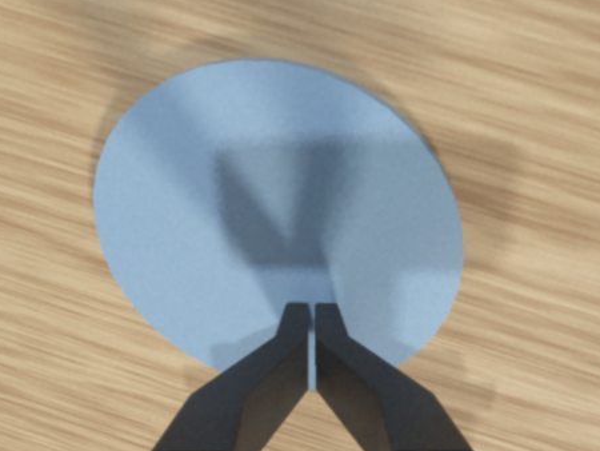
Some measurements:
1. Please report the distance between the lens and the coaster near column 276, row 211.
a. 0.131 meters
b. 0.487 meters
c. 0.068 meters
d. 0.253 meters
a.
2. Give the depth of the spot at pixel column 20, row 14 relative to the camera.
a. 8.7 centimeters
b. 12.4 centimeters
b.
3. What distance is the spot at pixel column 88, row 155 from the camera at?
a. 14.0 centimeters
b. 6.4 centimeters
a.
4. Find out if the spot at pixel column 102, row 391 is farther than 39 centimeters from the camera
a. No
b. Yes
a.
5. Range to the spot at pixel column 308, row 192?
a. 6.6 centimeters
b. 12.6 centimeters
b.
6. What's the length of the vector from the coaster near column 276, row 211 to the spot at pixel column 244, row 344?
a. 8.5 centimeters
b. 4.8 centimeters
b.
